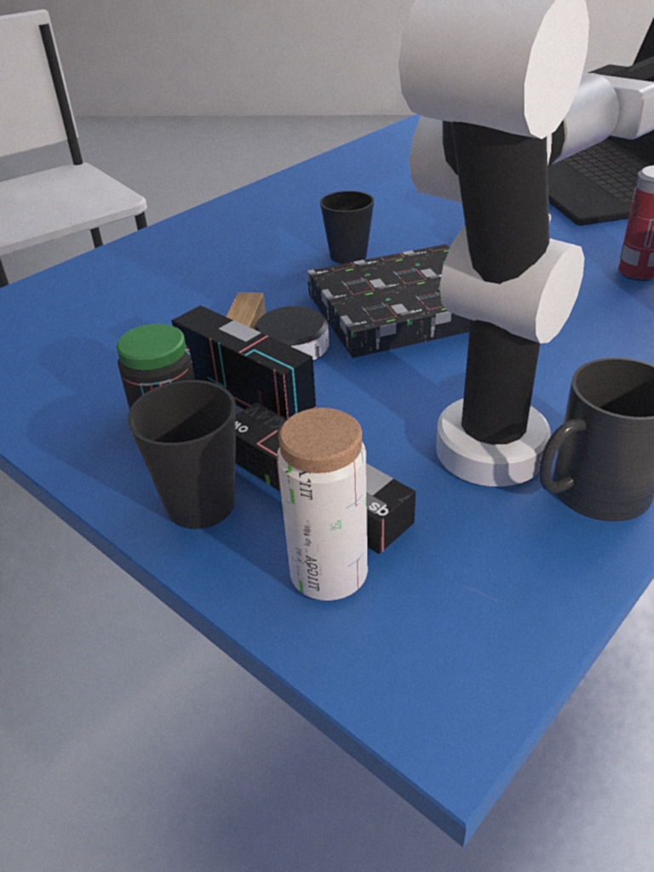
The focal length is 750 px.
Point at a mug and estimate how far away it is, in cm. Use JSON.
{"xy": [605, 442], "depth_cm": 60.3}
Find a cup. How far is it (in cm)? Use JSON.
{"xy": [192, 465], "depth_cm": 60.6}
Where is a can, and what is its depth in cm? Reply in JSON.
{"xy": [296, 329], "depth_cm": 85.5}
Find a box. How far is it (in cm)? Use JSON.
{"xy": [248, 363], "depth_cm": 73.0}
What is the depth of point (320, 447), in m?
0.510
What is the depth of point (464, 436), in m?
0.694
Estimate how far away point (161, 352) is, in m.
0.709
